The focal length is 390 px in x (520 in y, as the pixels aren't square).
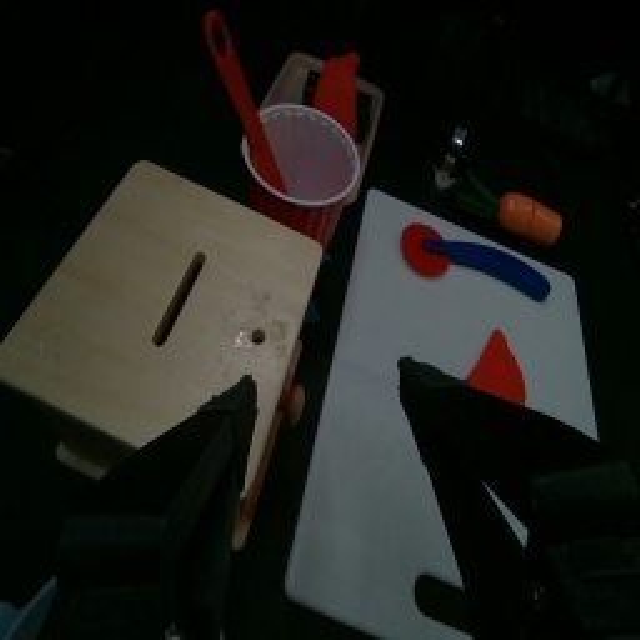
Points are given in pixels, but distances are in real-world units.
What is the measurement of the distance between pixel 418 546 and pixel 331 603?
8.0cm

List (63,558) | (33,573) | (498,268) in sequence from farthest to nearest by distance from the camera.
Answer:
(498,268), (33,573), (63,558)

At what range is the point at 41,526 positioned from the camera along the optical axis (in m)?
0.279

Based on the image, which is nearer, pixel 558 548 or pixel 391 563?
pixel 558 548

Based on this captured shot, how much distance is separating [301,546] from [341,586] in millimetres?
37

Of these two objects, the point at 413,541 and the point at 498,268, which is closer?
the point at 413,541

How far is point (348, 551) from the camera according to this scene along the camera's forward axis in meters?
0.308

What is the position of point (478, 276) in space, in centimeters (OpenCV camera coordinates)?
(18.6, -4.1, 46.2)

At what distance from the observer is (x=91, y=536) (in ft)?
0.227

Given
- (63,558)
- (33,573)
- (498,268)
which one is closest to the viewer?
(63,558)

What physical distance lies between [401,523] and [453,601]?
0.190 feet

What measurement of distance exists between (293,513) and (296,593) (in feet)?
0.143

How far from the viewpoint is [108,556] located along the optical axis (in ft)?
0.224

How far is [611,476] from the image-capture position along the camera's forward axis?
0.073 meters

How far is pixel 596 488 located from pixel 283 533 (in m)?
0.267

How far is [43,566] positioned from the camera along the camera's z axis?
269 millimetres

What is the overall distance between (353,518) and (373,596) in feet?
0.147

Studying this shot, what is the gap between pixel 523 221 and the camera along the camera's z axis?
0.493 metres

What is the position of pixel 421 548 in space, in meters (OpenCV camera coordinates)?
(0.081, 0.138, 0.318)

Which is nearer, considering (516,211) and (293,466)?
(293,466)

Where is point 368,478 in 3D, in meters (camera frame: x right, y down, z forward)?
(0.040, 0.100, 0.335)

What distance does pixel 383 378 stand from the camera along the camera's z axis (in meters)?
0.378

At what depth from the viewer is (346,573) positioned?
0.986 feet
